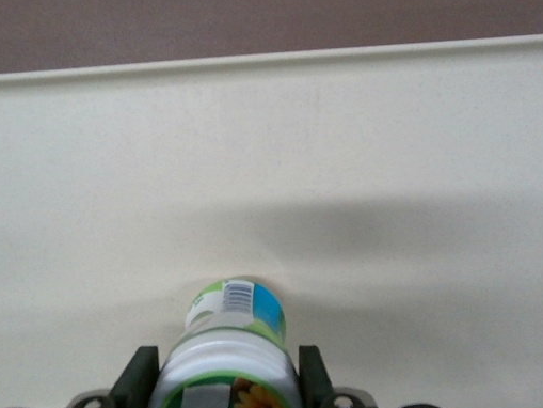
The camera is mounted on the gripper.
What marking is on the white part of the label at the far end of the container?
There is a barcode with dark parallel lines.

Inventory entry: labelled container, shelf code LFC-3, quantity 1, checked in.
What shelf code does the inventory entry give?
LFC-3

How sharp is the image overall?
Slightly soft and grainy

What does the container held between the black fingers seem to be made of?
It seems to be made of plastic.

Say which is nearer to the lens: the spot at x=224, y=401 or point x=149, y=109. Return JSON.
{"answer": "spot at x=224, y=401"}

